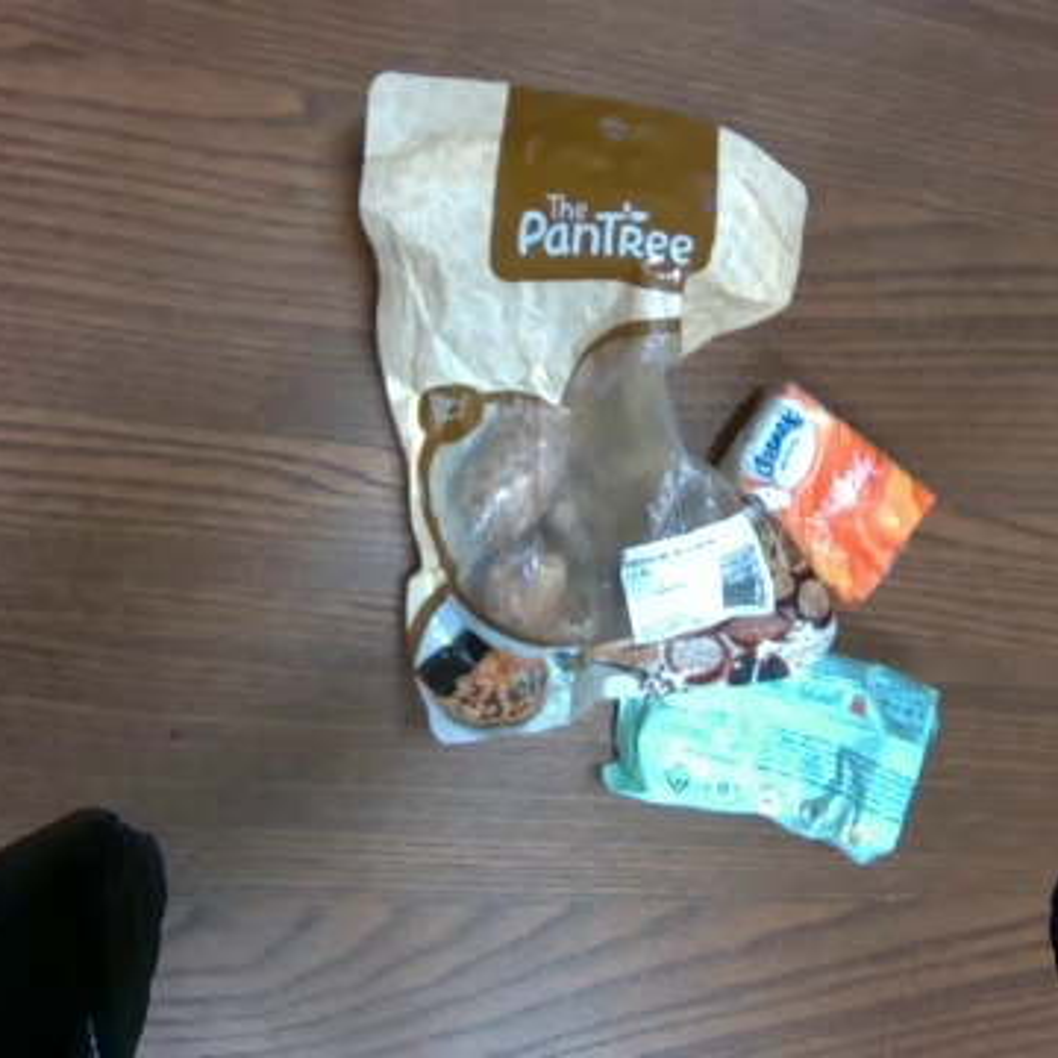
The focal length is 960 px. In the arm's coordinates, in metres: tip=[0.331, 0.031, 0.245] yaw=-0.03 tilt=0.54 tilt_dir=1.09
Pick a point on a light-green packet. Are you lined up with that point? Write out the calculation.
Light-green packet: pixel (800, 750)
Spot straight below the gripper: (419, 647)
Error right in the image: about 0.135 m
Error up in the image: about -0.039 m
Image right, in the arm's axes = (cos(yaw), sin(yaw)) = (cos(-0.03), sin(-0.03)) = (1.000, -0.030)
Image up, in the arm's axes = (-sin(yaw), cos(yaw)) = (0.030, 1.000)
Move = error right * image right + error up * image up = 0.135 * (1.000, -0.030) + (-0.039) * (0.030, 1.000) = (0.134, -0.043) m
Goal = tip + move = (0.331, 0.031) + (0.134, -0.043) = (0.465, -0.012) m
Length of the move = sqrt(0.134^2 + (-0.043)^2) = 0.141 m
Lined up (within 0.02 m)? 0.141 >= 0.02, so no
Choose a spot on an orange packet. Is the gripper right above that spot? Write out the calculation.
Orange packet: pixel (850, 504)
Spot straight below the gripper: (419, 647)
Error right in the image: about 0.155 m
Error up in the image: about 0.051 m
Image right, in the arm's axes = (cos(yaw), sin(yaw)) = (cos(-0.03), sin(-0.03)) = (1.000, -0.030)
Image up, in the arm's axes = (-sin(yaw), cos(yaw)) = (0.030, 1.000)
Move = error right * image right + error up * image up = 0.155 * (1.000, -0.030) + 0.051 * (0.030, 1.000) = (0.157, 0.046) m
Goal = tip + move = (0.331, 0.031) + (0.157, 0.046) = (0.488, 0.077) m
Length of the move = sqrt(0.157^2 + 0.046^2) = 0.164 m
Lined up (within 0.02 m)? 0.164 >= 0.02, so no
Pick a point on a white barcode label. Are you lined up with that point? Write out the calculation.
White barcode label: pixel (695, 577)
Spot straight below the gripper: (419, 647)
Error right in the image: about 0.085 m
Error up in the image: about 0.025 m
Image right, in the arm's axes = (cos(yaw), sin(yaw)) = (cos(-0.03), sin(-0.03)) = (1.000, -0.030)
Image up, in the arm's axes = (-sin(yaw), cos(yaw)) = (0.030, 1.000)
Move = error right * image right + error up * image up = 0.085 * (1.000, -0.030) + 0.025 * (0.030, 1.000) = (0.086, 0.022) m
Goal = tip + move = (0.331, 0.031) + (0.086, 0.022) = (0.417, 0.053) m
Length of the move = sqrt(0.086^2 + 0.022^2) = 0.089 m
Lined up (within 0.02 m)? 0.089 >= 0.02, so no
